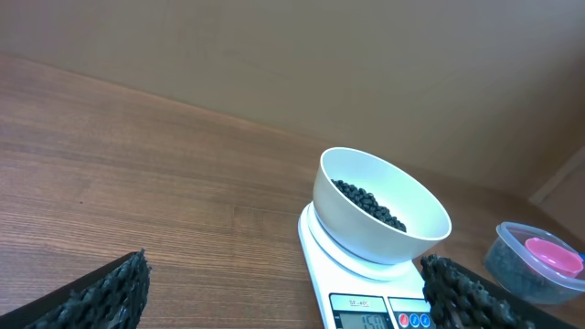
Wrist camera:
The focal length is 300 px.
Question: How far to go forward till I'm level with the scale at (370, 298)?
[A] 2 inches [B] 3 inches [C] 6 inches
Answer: C

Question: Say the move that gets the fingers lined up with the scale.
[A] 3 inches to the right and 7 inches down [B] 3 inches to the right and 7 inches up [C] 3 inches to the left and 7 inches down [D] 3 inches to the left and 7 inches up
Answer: A

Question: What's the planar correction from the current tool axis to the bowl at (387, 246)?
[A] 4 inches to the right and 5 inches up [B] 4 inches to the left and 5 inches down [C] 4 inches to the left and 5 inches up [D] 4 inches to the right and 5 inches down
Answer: D

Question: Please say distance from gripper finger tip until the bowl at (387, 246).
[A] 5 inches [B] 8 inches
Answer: B

